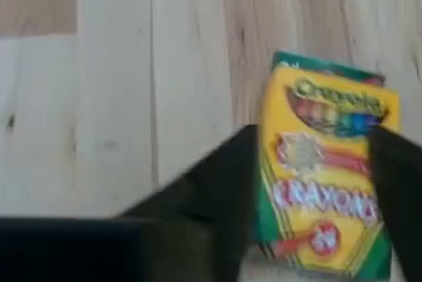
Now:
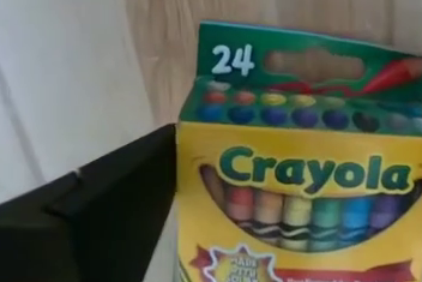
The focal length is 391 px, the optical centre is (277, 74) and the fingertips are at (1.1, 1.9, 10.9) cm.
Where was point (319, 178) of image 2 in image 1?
[341, 99]
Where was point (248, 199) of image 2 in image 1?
[307, 105]
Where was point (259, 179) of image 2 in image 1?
[313, 95]
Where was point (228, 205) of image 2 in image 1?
[297, 107]
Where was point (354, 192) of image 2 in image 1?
[357, 109]
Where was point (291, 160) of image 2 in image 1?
[328, 88]
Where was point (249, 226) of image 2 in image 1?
[307, 119]
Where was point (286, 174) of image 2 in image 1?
[326, 94]
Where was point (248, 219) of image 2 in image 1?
[307, 115]
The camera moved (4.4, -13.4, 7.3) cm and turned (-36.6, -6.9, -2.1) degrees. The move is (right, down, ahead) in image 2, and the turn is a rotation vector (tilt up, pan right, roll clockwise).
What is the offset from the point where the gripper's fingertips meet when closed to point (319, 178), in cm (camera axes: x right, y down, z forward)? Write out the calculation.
Same point in image 1: (341, 99)
Lens distortion: small
With the camera's turn undone = (341, 99) rotated by (36.6, 6.9, 2.1) degrees = (414, -179)
Disparity in y = -179 - 178 = -357 px
Pixels from centre = -179 - 74 = -253 px
Depth = (focal length · move down - pixels from centre · move ahead) / disparity = (391 · (-13.4) - (-253) · 7.3) / (-357) = (-5239.4 - (-1846.9)) / (-357) = -3392.5 / (-357) = 9.5 cm
Right of the camera = (x - centre x) · depth / focal length = (319 - 277) · 9.5 / 391 = 1.0 cm
Down from the camera = (y - centre y) · depth / focal length = (178 - 74) · 9.5 / 391 = 2.5 cm
From the fingertips = (right, down, depth) - fingertips = (1.0, 2.5, 9.5) - (1.1, 1.9, 10.9) = (-0.1, 0.6, -1.4) cm
Would closing now pinch that exact spot? yes
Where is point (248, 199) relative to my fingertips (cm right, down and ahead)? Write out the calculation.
Same point in image 1: (307, 105)
Lens distortion: small
With the camera's turn undone = (307, 105) rotated by (36.6, 6.9, 2.1) degrees = (370, -171)
Disparity in y = -171 - 199 = -370 px
Pixels from centre = -171 - 74 = -245 px
Depth = (focal length · move down - pixels from centre · move ahead) / disparity = (391 · (-13.4) - (-245) · 7.3) / (-370) = (-5239.4 - (-1788.5)) / (-370) = -3450.9 / (-370) = 9.3 cm
Right of the camera = (x - centre x) · depth / focal length = (248 - 277) · 9.3 / 391 = -0.7 cm
Down from the camera = (y - centre y) · depth / focal length = (199 - 74) · 9.3 / 391 = 3.0 cm
From the fingertips = (right, down, depth) - fingertips = (-0.7, 3.0, 9.3) - (1.1, 1.9, 10.9) = (-1.8, 1.1, -1.6) cm
Would closing now pinch that exact spot? yes
